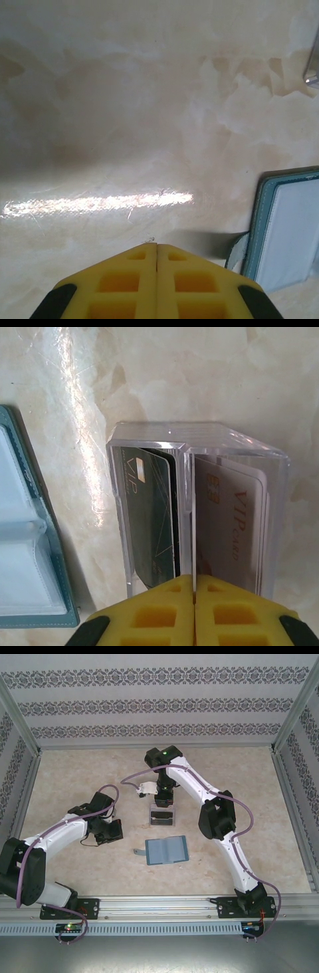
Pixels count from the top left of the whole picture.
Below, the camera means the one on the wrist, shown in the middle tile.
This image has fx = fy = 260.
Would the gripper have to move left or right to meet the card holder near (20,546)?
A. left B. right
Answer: A
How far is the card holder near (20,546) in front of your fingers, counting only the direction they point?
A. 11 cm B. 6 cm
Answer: B
